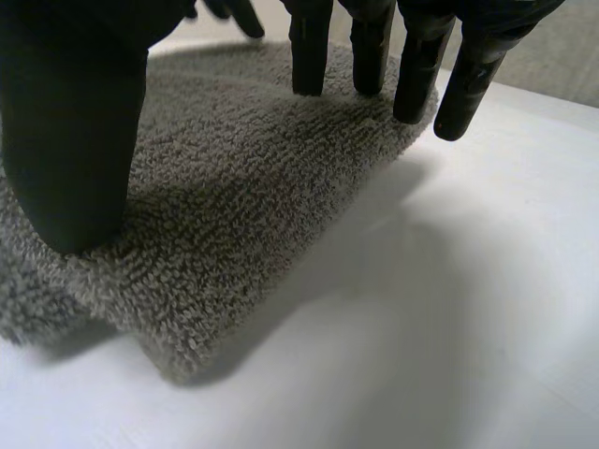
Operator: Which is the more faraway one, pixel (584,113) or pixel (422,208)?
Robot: Pixel (584,113)
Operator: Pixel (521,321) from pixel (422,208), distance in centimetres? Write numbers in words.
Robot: Twelve centimetres
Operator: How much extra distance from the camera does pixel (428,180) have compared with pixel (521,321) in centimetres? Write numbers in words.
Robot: Twelve centimetres
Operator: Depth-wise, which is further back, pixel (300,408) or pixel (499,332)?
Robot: Pixel (499,332)
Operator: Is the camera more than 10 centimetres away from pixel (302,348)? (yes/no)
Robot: Yes
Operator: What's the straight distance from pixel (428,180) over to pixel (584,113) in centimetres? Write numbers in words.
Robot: Thirty centimetres
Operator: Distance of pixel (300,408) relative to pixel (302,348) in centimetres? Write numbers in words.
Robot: Three centimetres
